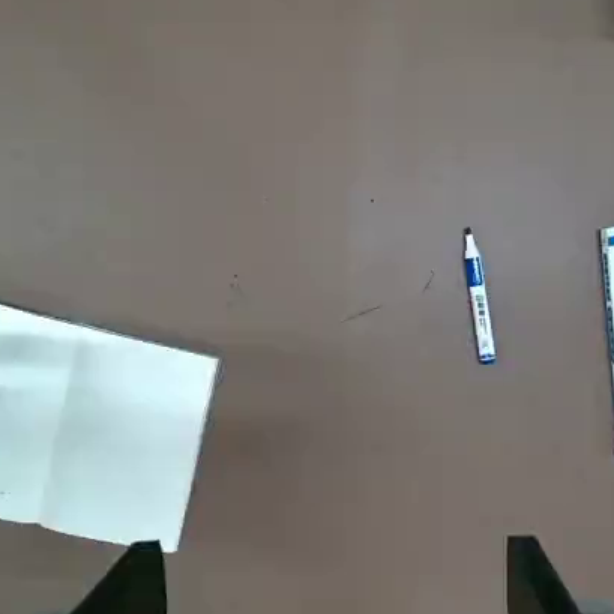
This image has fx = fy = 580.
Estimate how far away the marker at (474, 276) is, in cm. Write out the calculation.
Physical size: about 13.7 cm
Opposite edges: (468, 227), (487, 362)
Size in pixels = sqrt((487 - 468)^2 + (362 - 227)^2) = 136 px
Depth = focal length * physical size / size in pixels = 580 * 13.7 / 136 = 58.4 cm
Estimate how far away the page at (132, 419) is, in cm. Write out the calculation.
Physical size: about 20.5 cm
Opposite edges: (106, 539), (149, 344)
Size in pixels = sqrt((149 - 106)^2 + (539 - 344)^2) = 200 px
Depth = focal length * physical size / size in pixels = 580 * 20.5 / 200 = 59.5 cm
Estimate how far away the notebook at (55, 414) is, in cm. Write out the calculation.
Physical size: about 20.7 cm
Opposite edges: (31, 523), (76, 325)
Size in pixels = sqrt((76 - 31)^2 + (523 - 325)^2) = 203 px
Depth = focal length * physical size / size in pixels = 580 * 20.7 / 203 = 59.1 cm
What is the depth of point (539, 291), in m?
0.590
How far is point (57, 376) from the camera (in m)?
0.572
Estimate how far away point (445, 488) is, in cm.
60.6
